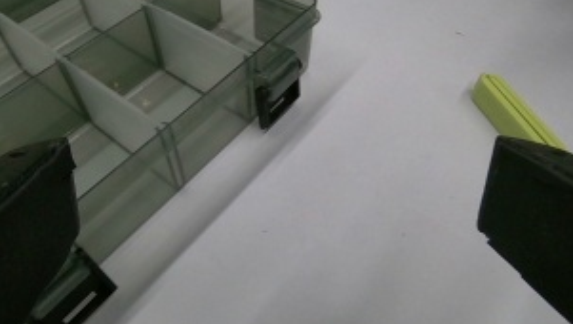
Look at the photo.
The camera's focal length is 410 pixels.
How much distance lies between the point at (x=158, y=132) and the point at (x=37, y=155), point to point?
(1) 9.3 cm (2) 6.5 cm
2
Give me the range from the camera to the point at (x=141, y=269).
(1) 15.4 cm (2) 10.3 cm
1
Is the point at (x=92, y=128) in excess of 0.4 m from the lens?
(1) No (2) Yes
1
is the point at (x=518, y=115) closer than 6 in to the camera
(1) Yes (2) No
2
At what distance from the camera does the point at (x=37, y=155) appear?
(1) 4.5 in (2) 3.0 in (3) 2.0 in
2
